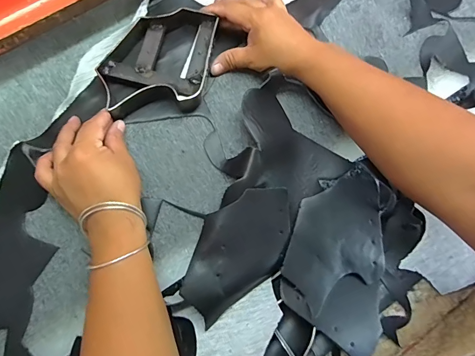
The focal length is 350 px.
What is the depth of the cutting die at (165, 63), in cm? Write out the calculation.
Edges: (96, 70), (209, 69)
Real size ~ 13.5 cm
Size in the image = sqrt((209 - 96)**2 + (70 - 69)**2) = 113 px
Distance = focal length * real size / size in the image = 350 * 13.5 / 113 = 41.8 cm
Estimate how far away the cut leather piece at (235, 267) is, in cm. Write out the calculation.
Edges: (180, 296), (289, 205)
Real size ~ 14.7 cm
Size in the image = sqrt((289 - 180)**2 + (296 - 205)**2) = 142 px
Distance = focal length * real size / size in the image = 350 * 14.7 / 142 = 36.2 cm
